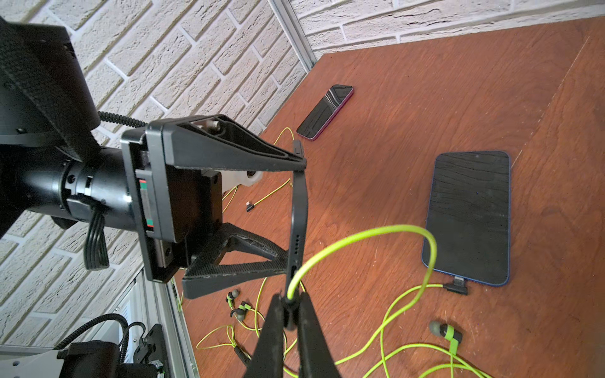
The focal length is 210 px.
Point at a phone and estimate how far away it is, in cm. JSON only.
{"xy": [469, 203], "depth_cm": 23.9}
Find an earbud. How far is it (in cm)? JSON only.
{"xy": [444, 329], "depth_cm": 19.5}
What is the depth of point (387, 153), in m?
0.334
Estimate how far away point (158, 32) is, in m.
0.460
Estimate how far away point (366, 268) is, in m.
0.268
